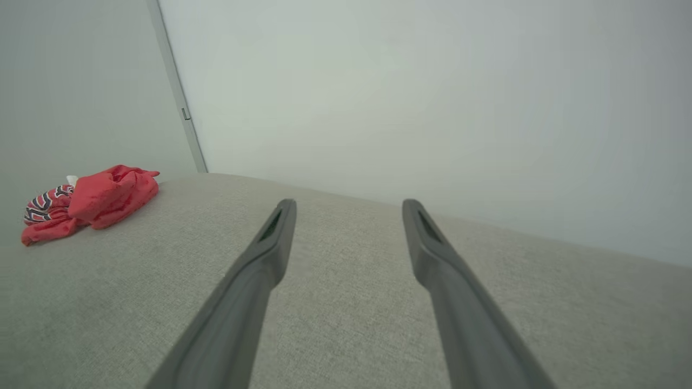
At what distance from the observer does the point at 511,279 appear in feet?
0.88

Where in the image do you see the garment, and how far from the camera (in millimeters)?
(92,199), 361 millimeters

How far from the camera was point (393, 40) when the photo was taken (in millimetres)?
489

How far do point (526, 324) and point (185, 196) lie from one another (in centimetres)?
53.6

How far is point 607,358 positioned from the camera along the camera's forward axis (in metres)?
0.19

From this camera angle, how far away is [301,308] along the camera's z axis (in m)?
0.24

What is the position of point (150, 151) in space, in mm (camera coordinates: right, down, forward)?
(-569, -117, 757)

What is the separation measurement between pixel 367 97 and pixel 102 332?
52.9cm

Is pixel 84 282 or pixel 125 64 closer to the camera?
pixel 84 282

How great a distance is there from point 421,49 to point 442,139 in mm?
166

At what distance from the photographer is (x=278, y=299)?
0.826 feet

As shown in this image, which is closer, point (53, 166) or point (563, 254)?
point (563, 254)

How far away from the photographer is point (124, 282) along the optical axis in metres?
0.28

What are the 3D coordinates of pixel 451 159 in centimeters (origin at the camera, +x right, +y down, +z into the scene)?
(20.6, -6.2, 51.5)

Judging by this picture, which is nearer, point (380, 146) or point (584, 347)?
point (584, 347)

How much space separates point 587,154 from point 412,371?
0.45 metres

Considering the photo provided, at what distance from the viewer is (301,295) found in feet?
0.84

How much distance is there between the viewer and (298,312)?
0.24 m
